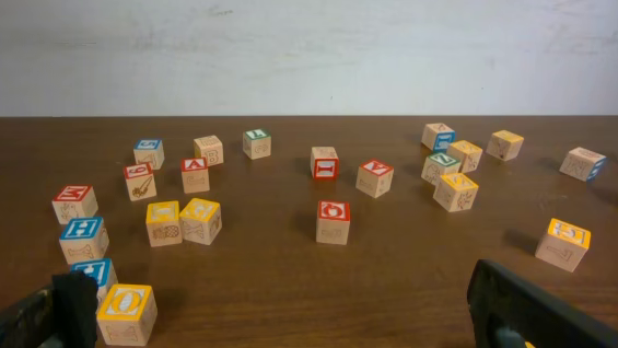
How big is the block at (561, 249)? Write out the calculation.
Physical span ≈ 4.1 cm
Endpoints: (555, 265), (572, 225)
Span in pixels = √((572 − 555)² + (265 − 225)²) = 43 px
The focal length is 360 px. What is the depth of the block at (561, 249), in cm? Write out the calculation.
Distance = focal length × physical span ÷ span in pixels = 360 × 4.1 ÷ 43 = 34.3 cm
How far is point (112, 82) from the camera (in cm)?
59.5
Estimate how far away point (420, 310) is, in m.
0.291
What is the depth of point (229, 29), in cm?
55.6
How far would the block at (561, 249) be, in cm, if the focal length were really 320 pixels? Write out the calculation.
Distance = focal length × physical span ÷ span in pixels = 320 × 4.1 ÷ 43 = 30.5 cm
